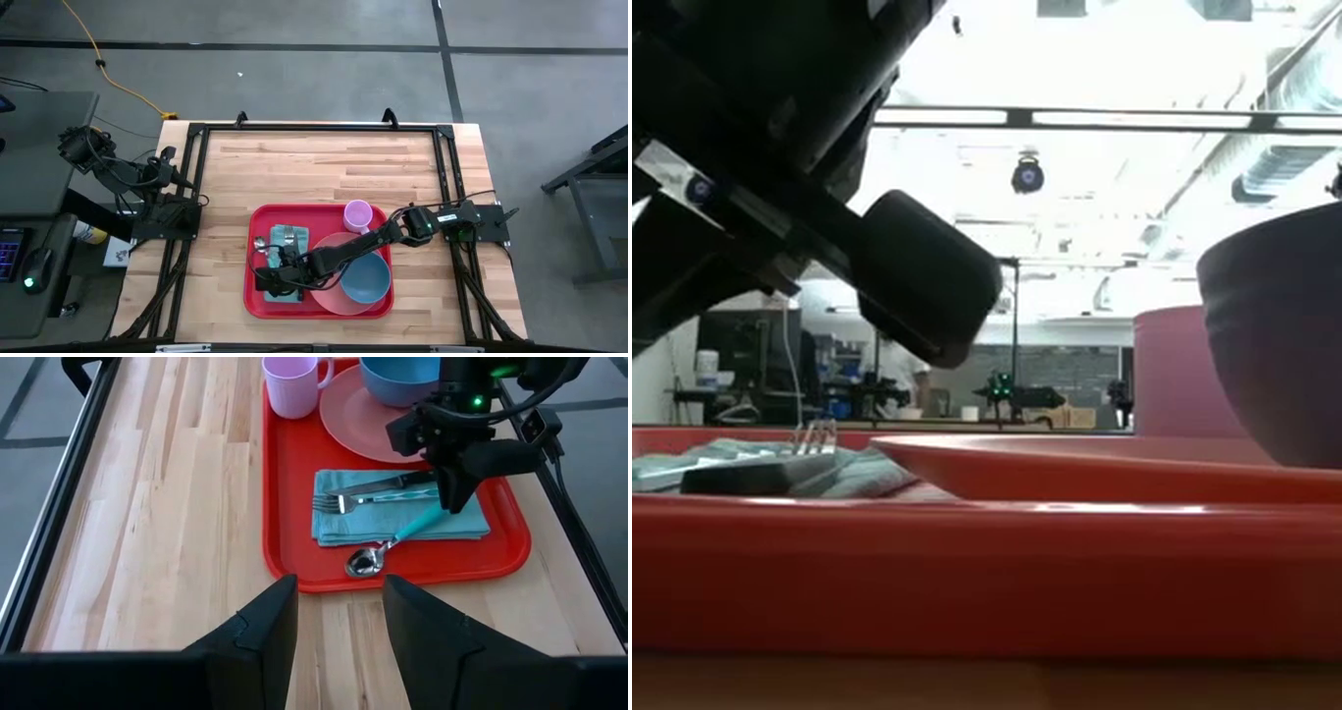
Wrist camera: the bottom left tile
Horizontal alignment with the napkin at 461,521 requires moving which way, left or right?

The answer is right.

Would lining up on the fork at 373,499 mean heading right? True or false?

True

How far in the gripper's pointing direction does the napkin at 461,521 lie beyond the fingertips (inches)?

12.8 inches in the pointing direction.

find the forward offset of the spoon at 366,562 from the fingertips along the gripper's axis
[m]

Estimated 0.286 meters.

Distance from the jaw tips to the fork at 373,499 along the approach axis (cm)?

Approx. 35.7 centimeters.

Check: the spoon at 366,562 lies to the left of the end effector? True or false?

False

